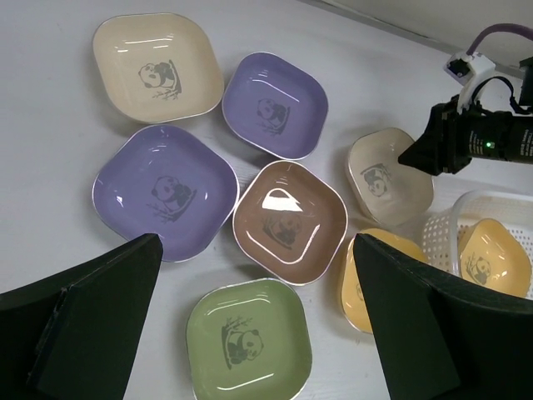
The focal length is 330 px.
Prompt: The yellow plate @ (352, 299) is the destination. Which way should the purple plate @ (167, 187) be pushed: left or right?
Response: Right

Prompt: Does the cream plate @ (161, 75) lie to the left of the gripper? True or false?
Response: True

Prompt: Which sideways direction, as seen in the image, moves the gripper toward the green plate @ (248, 345)?
Response: Left

Prompt: The green plate @ (248, 345) doesn't move. Which direction in the frame, up or down, does the cream plate @ (161, 75) have to travel to reach it?
Response: Down

Prompt: With the yellow plate @ (352, 299) as the reference, is the purple plate @ (167, 187) down or up on screen?
Response: Up

